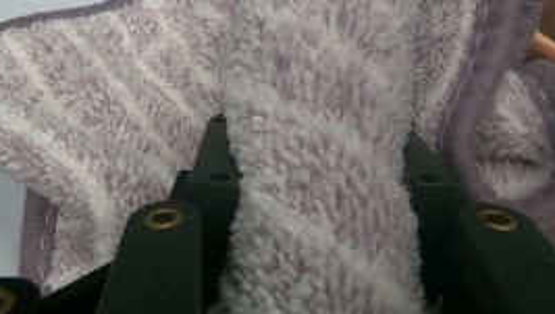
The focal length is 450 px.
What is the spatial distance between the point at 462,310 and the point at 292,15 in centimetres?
5.8

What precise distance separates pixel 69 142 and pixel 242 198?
4.7 cm

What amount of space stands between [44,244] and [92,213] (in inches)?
0.48

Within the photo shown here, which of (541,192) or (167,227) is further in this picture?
(541,192)

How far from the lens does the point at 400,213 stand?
7.4 centimetres

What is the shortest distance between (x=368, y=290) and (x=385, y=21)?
51mm

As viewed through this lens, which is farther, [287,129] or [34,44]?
[34,44]

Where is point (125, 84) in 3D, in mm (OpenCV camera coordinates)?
(-40, -19, 116)

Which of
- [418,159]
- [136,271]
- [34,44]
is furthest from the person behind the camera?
[34,44]

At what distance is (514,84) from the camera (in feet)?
0.380

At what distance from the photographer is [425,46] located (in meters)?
0.118

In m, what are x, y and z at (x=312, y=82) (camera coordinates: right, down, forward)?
(0.006, -0.014, 0.082)

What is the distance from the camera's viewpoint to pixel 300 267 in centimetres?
6.9

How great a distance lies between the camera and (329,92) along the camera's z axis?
81mm

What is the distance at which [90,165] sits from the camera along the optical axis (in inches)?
3.88

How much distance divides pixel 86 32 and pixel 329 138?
87 mm

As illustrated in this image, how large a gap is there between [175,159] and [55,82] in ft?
0.124

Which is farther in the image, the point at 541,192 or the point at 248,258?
the point at 541,192

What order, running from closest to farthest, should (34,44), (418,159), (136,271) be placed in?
(136,271), (418,159), (34,44)

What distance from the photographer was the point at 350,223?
72 mm

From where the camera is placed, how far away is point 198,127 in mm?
110

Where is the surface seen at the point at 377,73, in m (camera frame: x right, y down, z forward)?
(0.019, -0.016, 0.085)

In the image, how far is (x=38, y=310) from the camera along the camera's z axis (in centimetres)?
5.8
